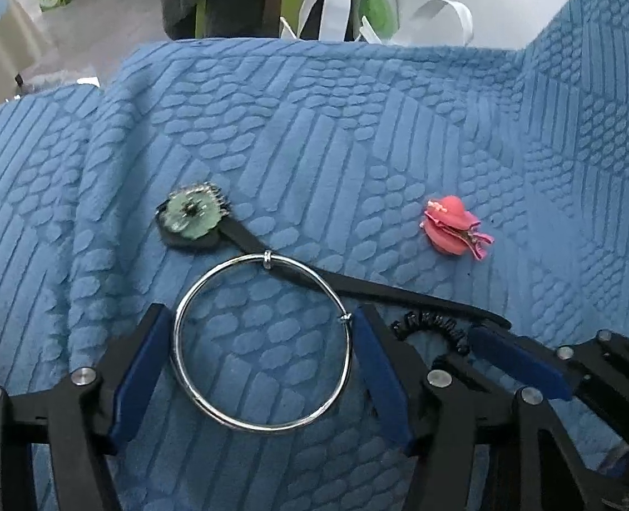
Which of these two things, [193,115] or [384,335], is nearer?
[384,335]

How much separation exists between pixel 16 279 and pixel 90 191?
0.183 ft

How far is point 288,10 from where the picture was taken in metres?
0.480

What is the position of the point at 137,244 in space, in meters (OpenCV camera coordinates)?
(-0.070, -0.003, 0.123)

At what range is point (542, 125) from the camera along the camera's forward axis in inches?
9.00

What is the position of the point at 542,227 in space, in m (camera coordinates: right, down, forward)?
(0.155, -0.014, 0.193)

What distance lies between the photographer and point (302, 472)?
112mm

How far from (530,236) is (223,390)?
193mm

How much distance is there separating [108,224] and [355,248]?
102 mm

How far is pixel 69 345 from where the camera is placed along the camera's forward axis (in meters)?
0.095

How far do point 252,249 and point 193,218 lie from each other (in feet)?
0.085

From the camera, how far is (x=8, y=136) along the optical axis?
0.417 ft

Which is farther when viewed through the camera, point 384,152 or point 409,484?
point 384,152

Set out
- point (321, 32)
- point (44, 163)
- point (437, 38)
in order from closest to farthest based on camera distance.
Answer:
1. point (44, 163)
2. point (321, 32)
3. point (437, 38)

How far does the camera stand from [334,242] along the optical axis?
5.83 inches

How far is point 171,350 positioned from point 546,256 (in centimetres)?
21.6

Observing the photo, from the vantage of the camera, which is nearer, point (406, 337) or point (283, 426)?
point (283, 426)

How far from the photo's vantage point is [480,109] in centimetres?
21.8

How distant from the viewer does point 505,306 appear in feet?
0.531

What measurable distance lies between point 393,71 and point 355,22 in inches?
20.15

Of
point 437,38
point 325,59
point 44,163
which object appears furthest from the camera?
point 437,38

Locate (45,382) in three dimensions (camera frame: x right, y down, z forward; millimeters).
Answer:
(-101, 54, 96)

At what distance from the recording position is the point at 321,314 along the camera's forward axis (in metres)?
0.135
